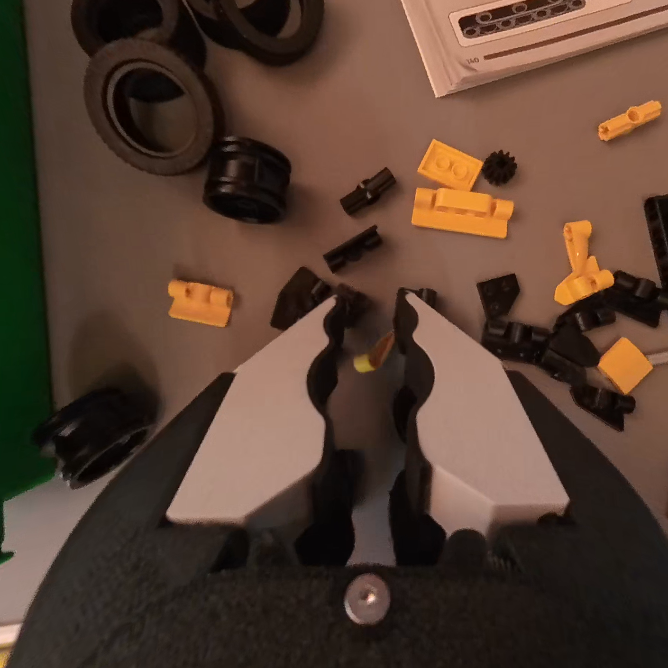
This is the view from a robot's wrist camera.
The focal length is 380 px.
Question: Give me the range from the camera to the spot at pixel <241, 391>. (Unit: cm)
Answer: I'd say 9.1 centimeters.

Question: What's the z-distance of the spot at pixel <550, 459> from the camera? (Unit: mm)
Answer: About 69 millimeters.

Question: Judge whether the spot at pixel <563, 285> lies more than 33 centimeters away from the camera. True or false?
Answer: false

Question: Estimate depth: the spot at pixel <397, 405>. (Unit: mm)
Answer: 142 millimeters, roughly.

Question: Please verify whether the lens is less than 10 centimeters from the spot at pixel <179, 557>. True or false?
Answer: true

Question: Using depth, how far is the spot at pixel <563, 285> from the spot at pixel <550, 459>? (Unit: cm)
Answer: About 10.4 centimeters apart.

